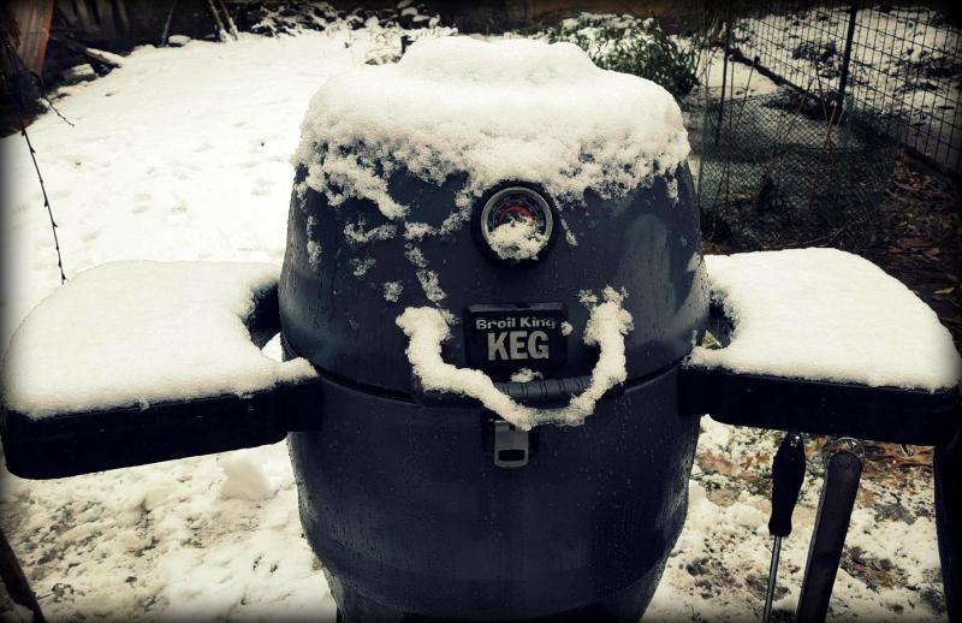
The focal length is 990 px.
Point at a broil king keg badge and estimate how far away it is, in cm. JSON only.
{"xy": [515, 337], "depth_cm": 106.7}
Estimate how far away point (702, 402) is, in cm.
119.1
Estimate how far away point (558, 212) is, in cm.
107.2
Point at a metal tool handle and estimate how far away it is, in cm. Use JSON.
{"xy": [787, 482], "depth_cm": 131.1}
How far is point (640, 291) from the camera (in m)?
1.116
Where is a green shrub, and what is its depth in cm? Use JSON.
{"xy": [631, 48], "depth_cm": 414.5}
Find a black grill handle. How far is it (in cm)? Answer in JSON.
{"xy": [516, 392], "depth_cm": 104.7}
